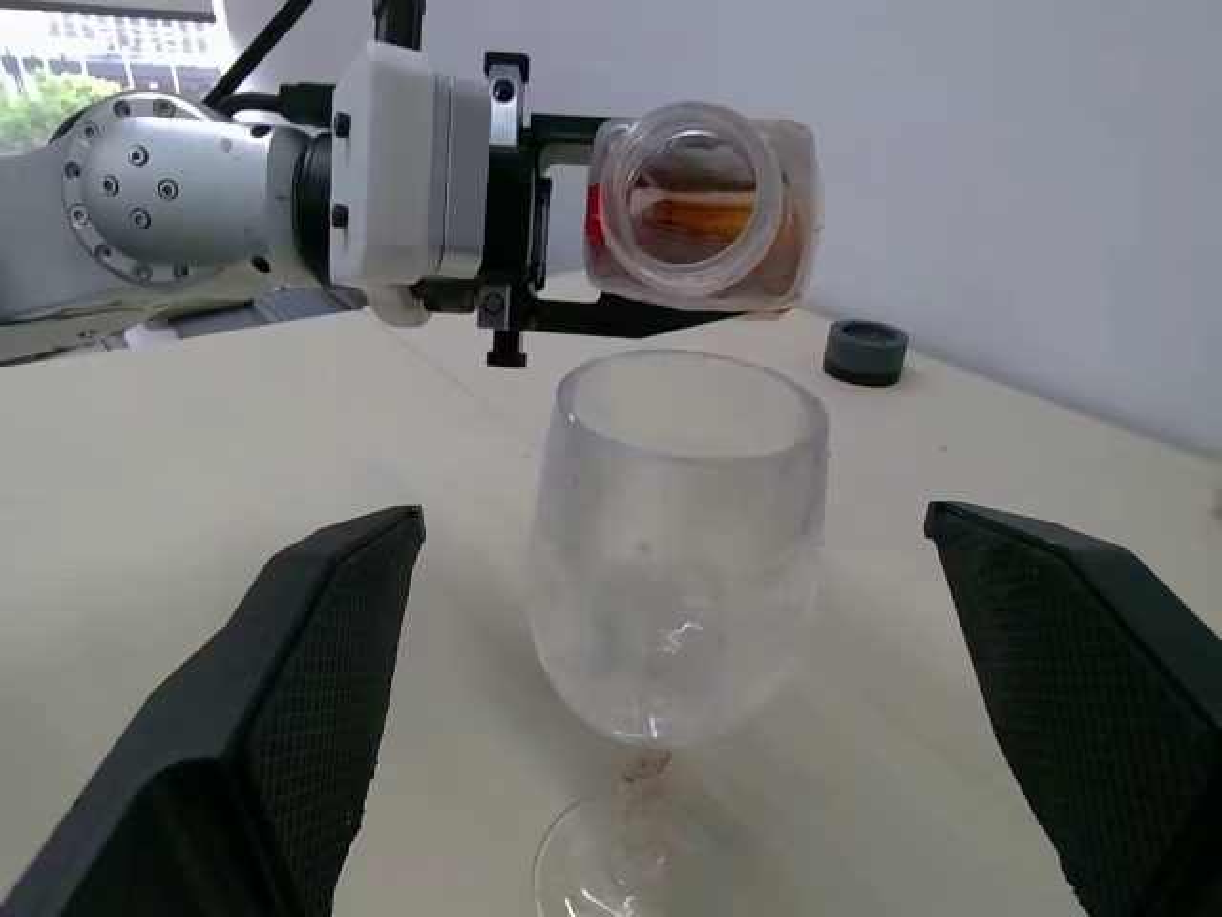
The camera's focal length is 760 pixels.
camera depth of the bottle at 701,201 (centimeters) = 17.6
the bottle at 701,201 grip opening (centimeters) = 5.3
